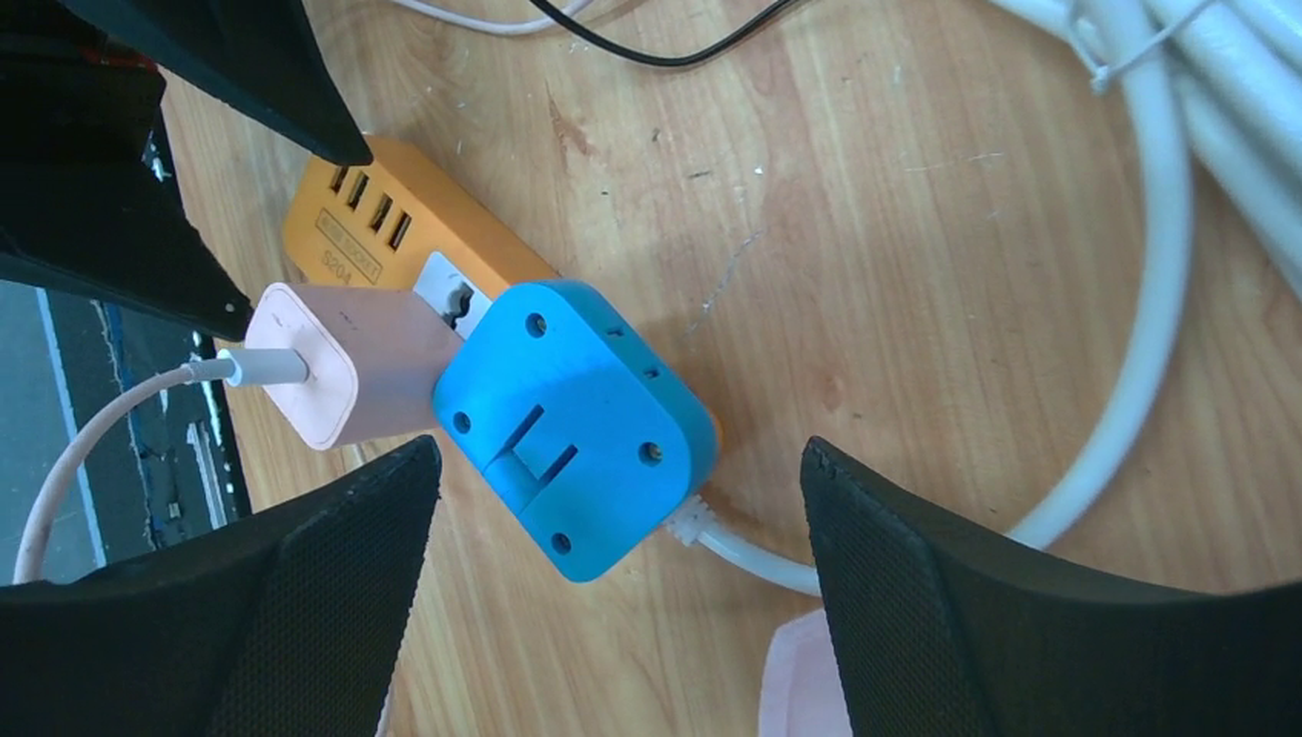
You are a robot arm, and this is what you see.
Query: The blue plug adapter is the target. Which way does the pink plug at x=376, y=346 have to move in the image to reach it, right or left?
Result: Right
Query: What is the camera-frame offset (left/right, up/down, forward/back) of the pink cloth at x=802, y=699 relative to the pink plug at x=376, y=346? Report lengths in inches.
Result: 4.3 inches to the right; 3.8 inches down; 0.8 inches forward
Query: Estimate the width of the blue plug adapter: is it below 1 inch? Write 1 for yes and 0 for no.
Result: 0
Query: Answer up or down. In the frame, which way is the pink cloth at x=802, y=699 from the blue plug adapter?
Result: Down
